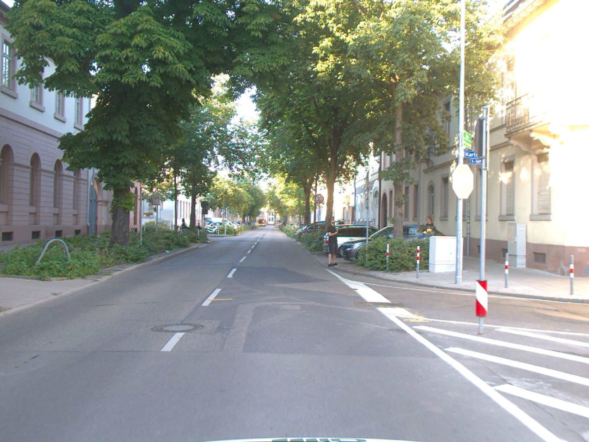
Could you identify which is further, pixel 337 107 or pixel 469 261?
pixel 337 107

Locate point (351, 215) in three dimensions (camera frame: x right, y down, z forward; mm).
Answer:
(6315, -619, 65651)

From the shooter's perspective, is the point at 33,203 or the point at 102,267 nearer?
the point at 102,267

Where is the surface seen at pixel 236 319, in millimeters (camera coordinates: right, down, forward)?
(-940, 1513, 9589)

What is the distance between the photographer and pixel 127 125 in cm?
2080

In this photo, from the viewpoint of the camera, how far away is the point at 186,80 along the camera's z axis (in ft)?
62.6

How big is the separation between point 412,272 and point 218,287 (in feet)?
24.0

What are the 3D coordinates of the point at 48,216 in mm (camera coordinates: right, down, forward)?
(-12497, -230, 30039)

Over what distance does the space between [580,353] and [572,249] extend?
11180 millimetres

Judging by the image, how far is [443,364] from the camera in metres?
6.70

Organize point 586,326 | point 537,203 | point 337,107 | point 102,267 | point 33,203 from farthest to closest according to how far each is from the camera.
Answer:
point 33,203
point 337,107
point 537,203
point 102,267
point 586,326

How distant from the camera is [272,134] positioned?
3181 cm

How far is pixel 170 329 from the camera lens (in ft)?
28.7

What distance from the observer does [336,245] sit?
23089mm

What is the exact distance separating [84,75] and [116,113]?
252cm

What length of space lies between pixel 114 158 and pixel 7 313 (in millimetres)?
11541

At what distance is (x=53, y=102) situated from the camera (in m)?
30.4

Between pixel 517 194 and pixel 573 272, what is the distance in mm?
4648

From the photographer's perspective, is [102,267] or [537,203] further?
[537,203]

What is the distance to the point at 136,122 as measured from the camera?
68.7 ft

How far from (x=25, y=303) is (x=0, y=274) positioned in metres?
4.43

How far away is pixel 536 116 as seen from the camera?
1813 cm

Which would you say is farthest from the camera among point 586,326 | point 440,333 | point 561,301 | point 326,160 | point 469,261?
point 326,160
